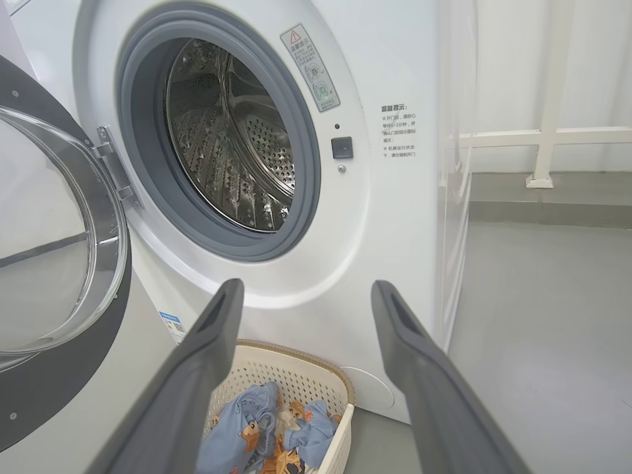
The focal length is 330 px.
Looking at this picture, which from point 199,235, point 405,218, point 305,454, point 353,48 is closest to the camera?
point 353,48

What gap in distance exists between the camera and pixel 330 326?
0.474m

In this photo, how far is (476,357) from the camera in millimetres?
643

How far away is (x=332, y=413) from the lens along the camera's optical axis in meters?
0.537

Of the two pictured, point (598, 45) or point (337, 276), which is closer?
point (337, 276)

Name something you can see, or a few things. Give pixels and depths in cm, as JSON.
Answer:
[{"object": "machine", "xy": [306, 288], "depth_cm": 47.9}, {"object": "white railing", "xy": [548, 131], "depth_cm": 103.3}]

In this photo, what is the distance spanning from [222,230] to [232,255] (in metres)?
0.061

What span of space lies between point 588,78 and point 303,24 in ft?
3.485

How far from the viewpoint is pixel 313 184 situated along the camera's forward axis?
0.392m

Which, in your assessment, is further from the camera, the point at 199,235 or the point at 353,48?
the point at 199,235

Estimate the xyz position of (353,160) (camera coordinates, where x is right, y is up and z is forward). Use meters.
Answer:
(0.039, 0.082, 0.355)

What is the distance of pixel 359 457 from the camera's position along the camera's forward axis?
1.654ft

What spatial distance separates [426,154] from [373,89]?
7.4cm

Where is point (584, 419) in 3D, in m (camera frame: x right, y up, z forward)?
(0.431, -0.292, 0.503)

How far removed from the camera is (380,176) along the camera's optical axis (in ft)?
1.089

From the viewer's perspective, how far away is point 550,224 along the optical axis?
101.3 centimetres

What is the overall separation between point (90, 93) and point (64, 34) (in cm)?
8.0

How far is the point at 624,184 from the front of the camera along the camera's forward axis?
3.305 ft
